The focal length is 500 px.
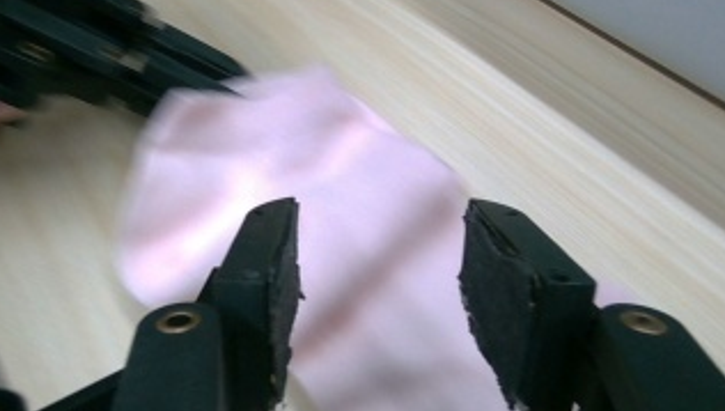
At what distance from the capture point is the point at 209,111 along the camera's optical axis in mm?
170

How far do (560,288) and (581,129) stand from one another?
0.441 ft

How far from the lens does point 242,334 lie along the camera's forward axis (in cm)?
7.1

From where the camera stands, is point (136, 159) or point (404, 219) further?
point (136, 159)

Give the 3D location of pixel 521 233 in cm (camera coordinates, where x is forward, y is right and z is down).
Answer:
(8.6, 2.7, 0.5)

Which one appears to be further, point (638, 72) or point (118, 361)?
point (638, 72)

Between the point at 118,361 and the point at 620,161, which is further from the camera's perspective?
the point at 620,161

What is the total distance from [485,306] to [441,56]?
14.4 cm

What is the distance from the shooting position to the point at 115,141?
0.20 m

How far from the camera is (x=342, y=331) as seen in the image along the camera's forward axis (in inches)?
6.02

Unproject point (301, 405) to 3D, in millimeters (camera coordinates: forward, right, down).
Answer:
(147, -18, 60)

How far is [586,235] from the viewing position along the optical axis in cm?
16.8

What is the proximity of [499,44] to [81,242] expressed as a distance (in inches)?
7.12

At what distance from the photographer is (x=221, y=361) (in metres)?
0.06

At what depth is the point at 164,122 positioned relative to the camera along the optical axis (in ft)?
0.54

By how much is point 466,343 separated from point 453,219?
1.68 inches

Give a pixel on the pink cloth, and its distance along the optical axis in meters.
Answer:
(313, 164), 0.167 meters

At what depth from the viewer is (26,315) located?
0.16 meters
